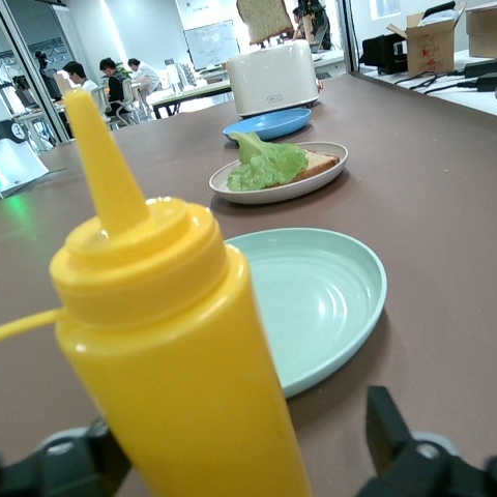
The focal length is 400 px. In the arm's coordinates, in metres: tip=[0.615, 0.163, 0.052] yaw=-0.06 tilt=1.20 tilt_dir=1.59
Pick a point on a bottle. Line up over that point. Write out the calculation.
Bottle: at (172, 353)
Spot straight below the gripper: (290, 476)
Error right in the picture ≈ 0.003 m
Error up in the picture ≈ -0.056 m (measured parallel to the ground, though from here the point appears above the landing spot)
Picture right, in the arm's axes = (cos(yaw), sin(yaw)) = (cos(-0.06), sin(-0.06)) = (0.998, -0.060)
Picture up, in the arm's axes = (-sin(yaw), cos(yaw)) = (0.060, 0.998)
Move = error right · picture right + error up · picture up = 0.003 · (0.998, -0.060) + (-0.056) · (0.060, 0.998) = (0.000, -0.056) m
Goal = tip + move = (0.615, 0.163) + (0.000, -0.056) = (0.615, 0.107) m
Length of the move = √(0.000² + (-0.056)²) = 0.056 m
Already lined up (within 0.02 m)? 0.056 ≥ 0.02, so no
